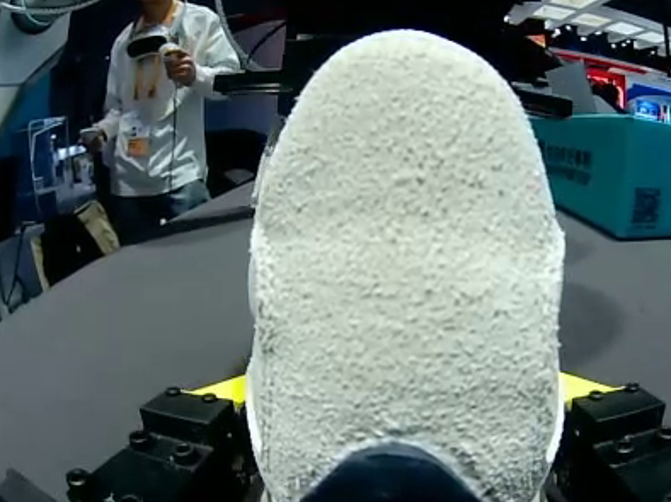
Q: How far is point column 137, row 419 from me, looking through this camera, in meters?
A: approx. 0.144 m
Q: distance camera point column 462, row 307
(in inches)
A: approx. 2.3 in
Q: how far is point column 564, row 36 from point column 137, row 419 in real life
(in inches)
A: approx. 301.3 in
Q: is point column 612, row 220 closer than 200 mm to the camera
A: no
